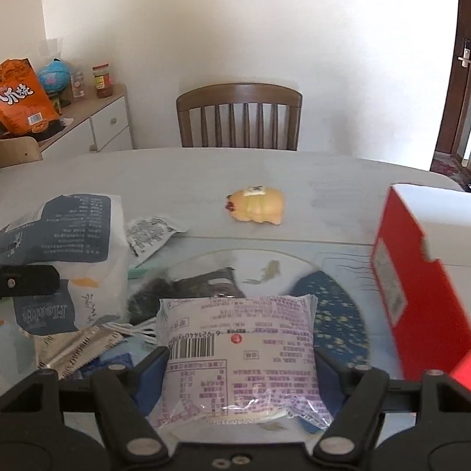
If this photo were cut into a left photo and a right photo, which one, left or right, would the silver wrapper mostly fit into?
Left.
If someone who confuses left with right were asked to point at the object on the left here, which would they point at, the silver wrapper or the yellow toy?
The yellow toy.
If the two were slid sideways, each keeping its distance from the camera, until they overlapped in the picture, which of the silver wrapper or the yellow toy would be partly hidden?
The yellow toy.
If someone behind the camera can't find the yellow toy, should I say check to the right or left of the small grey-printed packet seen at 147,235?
Right.
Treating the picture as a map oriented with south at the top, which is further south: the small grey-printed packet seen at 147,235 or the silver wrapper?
The small grey-printed packet.
